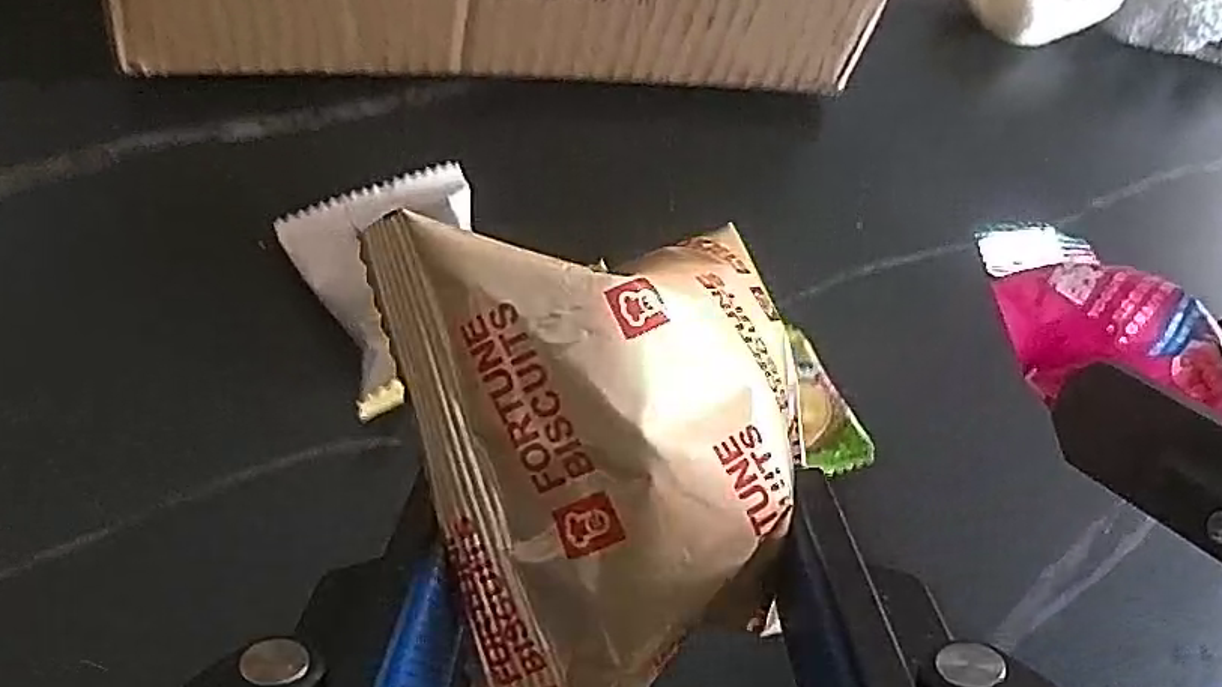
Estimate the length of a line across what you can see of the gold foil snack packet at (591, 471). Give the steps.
Physical span ≈ 4.3 cm
Endpoints: (433, 511), (795, 421)
Span in the image = √((795 - 433)² + (511 - 421)²) = 373 px
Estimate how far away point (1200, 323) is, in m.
0.145
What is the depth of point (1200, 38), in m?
0.392
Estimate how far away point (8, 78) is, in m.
0.236
